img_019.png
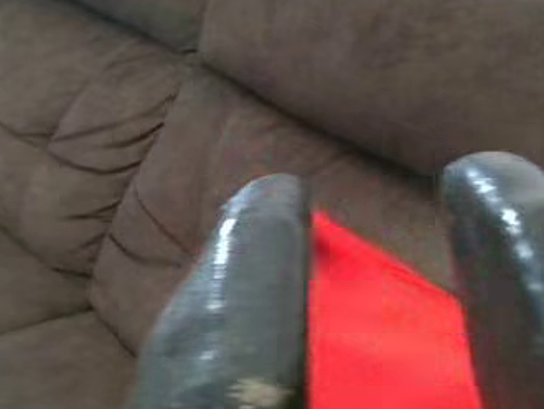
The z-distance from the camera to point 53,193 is 83.7 centimeters.
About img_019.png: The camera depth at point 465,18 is 51.4 centimeters.
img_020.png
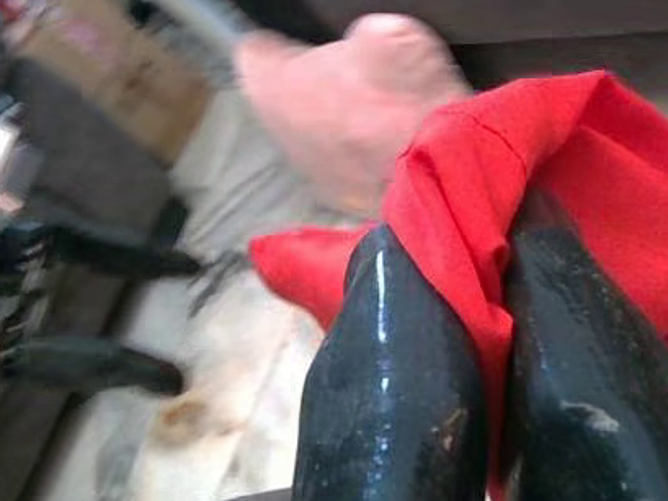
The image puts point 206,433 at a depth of 116.0 centimeters.
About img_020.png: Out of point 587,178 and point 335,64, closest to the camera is point 587,178.
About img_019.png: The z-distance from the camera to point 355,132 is 59.6 centimeters.
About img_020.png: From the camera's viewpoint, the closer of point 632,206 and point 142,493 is point 632,206.
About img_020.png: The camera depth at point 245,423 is 111.5 centimeters.
